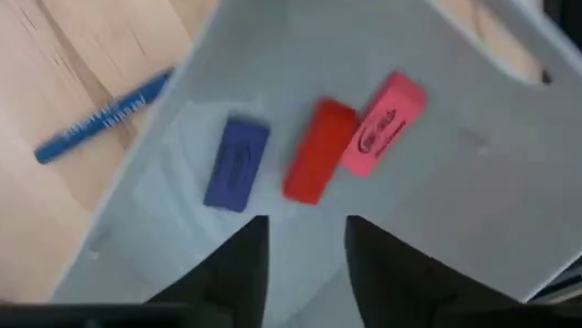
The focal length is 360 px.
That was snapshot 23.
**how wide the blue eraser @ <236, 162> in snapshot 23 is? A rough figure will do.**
approx. 0.02 m

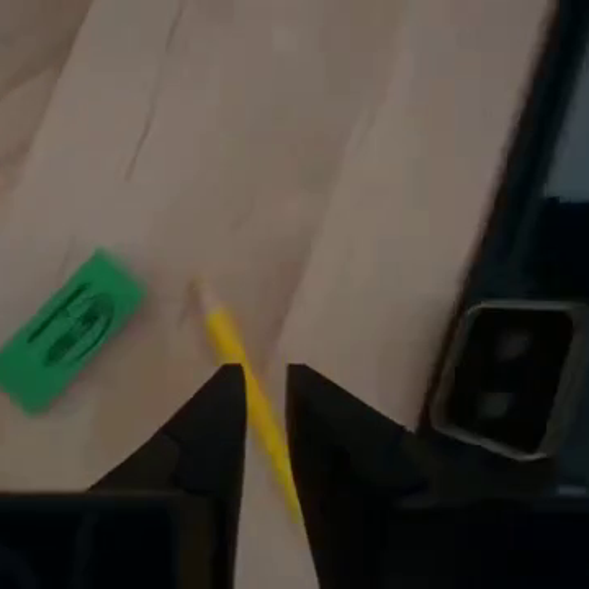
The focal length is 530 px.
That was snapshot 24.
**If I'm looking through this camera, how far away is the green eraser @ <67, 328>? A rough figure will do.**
approx. 0.16 m

